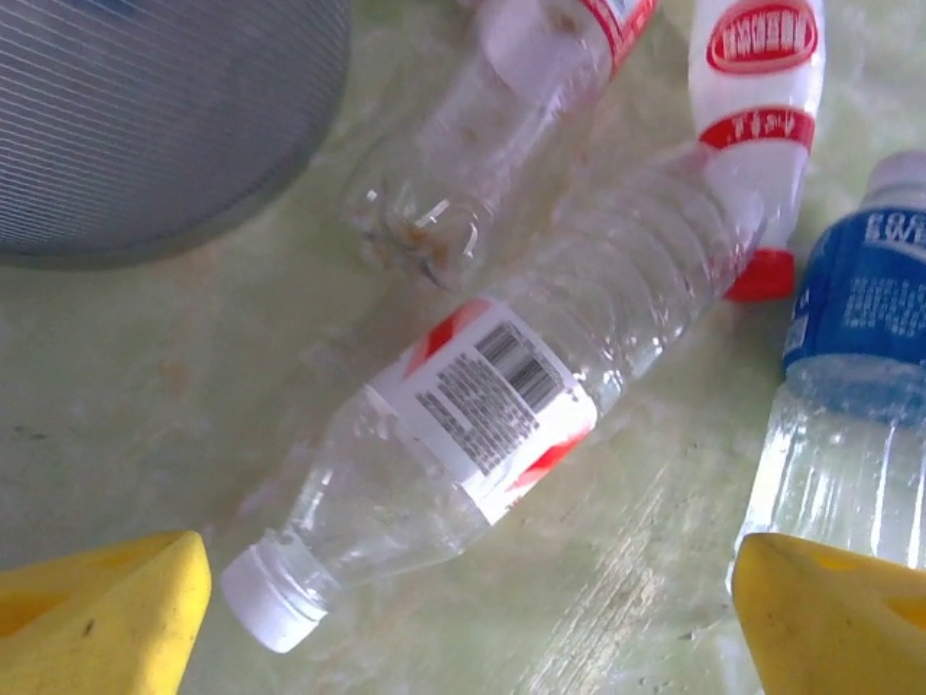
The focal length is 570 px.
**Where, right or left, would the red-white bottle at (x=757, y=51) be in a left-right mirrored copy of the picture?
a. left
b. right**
a.

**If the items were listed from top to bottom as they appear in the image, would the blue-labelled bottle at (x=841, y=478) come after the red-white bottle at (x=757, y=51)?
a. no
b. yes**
b.

